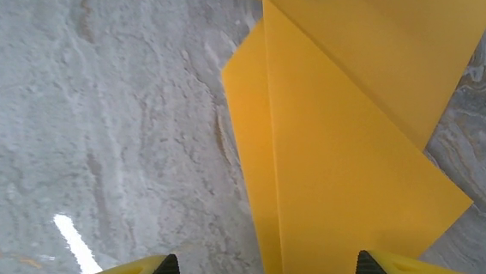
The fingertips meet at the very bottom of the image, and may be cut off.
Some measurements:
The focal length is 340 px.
<question>Fingertips to the paper at (349, 168), what's the distance in millimetres? A rough figure will do.</question>
<answer>About 57 mm</answer>
